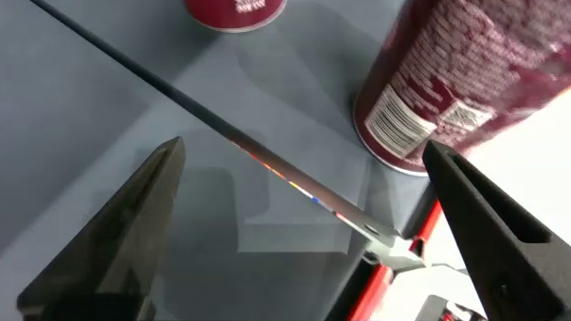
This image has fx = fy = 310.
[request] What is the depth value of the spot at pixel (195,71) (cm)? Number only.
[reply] 17.6
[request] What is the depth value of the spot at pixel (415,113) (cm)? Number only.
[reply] 12.1
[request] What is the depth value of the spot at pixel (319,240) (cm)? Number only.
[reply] 14.4
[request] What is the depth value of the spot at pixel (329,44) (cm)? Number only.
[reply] 18.7
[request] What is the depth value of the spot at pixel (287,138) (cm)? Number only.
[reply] 16.3
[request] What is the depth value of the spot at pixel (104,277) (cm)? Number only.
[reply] 6.9
